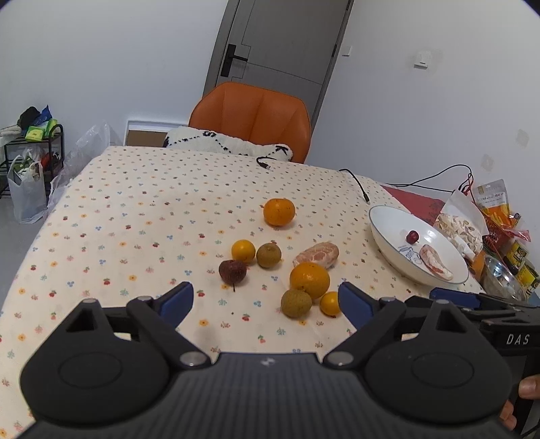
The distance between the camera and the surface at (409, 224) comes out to 432 millimeters.
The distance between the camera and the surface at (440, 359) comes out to 49 millimeters.
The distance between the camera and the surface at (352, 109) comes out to 1445 millimeters.
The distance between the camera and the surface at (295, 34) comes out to 1385 millimeters.
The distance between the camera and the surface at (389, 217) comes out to 425 millimeters.
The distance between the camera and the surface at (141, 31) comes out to 1076 millimeters.
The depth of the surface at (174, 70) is 1323 millimeters.
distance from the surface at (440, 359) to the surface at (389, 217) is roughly 419 millimeters
